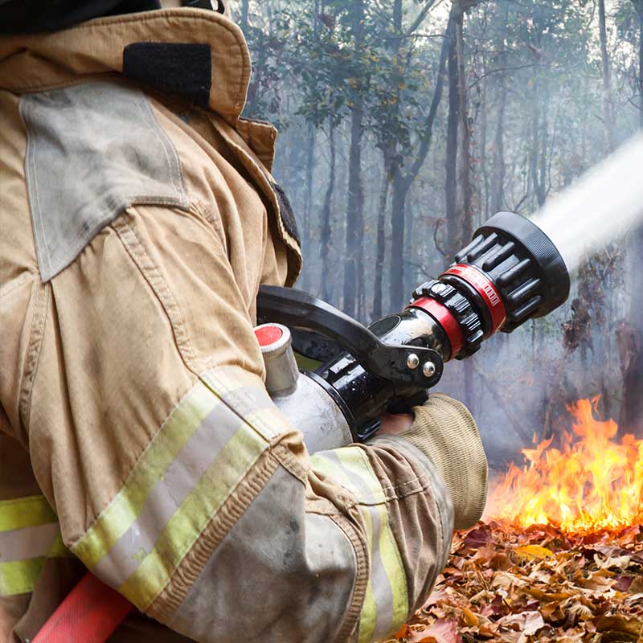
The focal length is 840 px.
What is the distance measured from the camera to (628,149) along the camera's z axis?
758 cm

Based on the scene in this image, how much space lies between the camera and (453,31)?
7777 millimetres

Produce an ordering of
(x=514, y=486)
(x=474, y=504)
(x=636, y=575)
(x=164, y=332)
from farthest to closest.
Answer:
(x=514, y=486)
(x=636, y=575)
(x=474, y=504)
(x=164, y=332)

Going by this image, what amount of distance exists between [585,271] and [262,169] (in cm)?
638

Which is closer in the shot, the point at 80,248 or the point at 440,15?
the point at 80,248

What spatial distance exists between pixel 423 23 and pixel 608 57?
5.58ft

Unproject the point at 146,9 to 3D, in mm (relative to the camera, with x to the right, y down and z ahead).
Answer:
(-263, -470, 1266)

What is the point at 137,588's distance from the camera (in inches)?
41.1

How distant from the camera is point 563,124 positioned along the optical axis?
7535 millimetres

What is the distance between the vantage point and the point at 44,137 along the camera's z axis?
1.20 metres

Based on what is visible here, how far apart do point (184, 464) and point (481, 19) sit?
294 inches

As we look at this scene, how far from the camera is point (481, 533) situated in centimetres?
521

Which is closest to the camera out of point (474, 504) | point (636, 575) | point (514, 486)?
point (474, 504)

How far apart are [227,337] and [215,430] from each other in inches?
5.0

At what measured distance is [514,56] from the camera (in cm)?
759

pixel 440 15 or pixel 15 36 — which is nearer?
pixel 15 36

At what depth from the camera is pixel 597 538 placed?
4.83 metres

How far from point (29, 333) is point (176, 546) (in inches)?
12.8

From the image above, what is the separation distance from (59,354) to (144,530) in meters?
0.24

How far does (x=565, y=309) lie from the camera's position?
7.46 meters

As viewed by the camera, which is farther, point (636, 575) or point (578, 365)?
point (578, 365)

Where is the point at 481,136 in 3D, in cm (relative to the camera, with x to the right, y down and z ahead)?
(149, -173, 784)

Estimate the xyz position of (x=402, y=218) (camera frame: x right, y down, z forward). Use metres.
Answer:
(0.78, -0.99, 8.06)
